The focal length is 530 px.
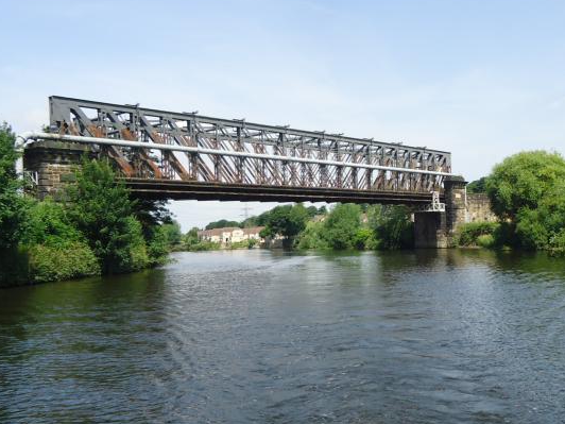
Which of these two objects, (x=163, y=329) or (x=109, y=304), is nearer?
(x=163, y=329)

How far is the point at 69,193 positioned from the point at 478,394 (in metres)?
33.1

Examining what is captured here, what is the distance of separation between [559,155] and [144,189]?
50.4 meters

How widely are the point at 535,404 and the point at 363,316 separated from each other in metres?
9.41

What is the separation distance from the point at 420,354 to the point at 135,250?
3166cm

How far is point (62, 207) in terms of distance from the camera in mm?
36500

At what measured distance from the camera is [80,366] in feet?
42.4

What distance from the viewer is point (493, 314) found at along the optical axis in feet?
60.3

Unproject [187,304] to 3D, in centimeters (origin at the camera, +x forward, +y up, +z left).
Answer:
(2315, -402, 413)

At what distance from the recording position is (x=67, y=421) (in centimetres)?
939

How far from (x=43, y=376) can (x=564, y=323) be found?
14545mm

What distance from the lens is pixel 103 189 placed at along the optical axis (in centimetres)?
3661

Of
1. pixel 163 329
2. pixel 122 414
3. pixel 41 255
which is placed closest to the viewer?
pixel 122 414

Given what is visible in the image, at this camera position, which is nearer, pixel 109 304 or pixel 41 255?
pixel 109 304

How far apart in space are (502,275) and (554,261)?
35.8 feet

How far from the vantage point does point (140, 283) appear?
106 feet

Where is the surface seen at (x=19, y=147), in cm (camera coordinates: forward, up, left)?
(3126, 380, 1537)

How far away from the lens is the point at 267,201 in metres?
56.8

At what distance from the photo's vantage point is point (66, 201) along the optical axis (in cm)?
3721

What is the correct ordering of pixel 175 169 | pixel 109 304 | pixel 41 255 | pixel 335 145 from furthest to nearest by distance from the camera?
pixel 335 145
pixel 175 169
pixel 41 255
pixel 109 304

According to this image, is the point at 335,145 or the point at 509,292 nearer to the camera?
the point at 509,292

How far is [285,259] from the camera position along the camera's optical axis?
6833 centimetres

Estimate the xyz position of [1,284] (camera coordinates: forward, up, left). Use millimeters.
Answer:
(29572, -3977, 15479)
